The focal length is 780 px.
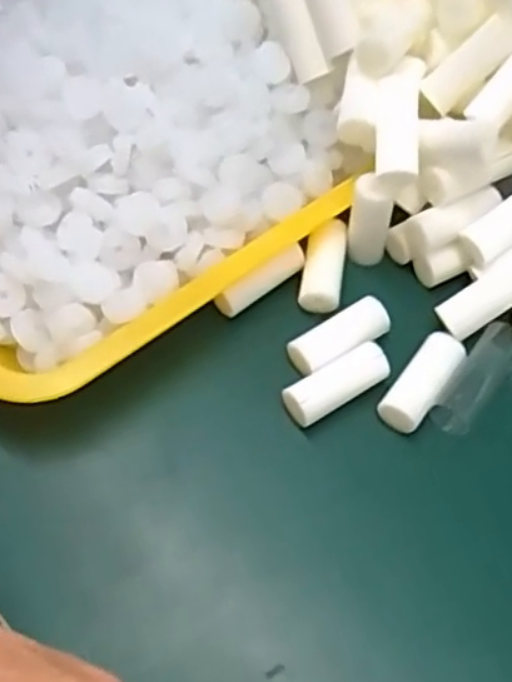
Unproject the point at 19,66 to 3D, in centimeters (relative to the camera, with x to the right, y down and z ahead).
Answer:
(-11.5, -13.3, 39.2)

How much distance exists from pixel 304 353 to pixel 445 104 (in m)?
0.15

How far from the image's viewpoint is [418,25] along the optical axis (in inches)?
16.02

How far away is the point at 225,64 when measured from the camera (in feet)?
1.37

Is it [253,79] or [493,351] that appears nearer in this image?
[493,351]

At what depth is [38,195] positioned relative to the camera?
15.14 inches

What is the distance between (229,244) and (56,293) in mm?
89

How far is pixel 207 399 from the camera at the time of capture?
0.37 meters

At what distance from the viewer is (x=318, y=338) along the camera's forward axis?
0.38 meters

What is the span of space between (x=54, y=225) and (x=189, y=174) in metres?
0.07

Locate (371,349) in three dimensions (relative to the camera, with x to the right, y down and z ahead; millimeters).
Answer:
(56, 5, 379)

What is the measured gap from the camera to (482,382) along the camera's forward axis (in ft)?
1.23

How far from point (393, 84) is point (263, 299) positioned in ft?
0.40

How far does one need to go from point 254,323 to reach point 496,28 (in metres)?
0.19

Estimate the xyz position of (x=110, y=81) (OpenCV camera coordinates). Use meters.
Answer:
(-0.072, -0.128, 0.398)

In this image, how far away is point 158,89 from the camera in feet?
1.32

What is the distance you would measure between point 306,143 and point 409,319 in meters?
0.12

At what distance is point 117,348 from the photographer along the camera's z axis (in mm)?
357

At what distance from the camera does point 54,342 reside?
370 mm
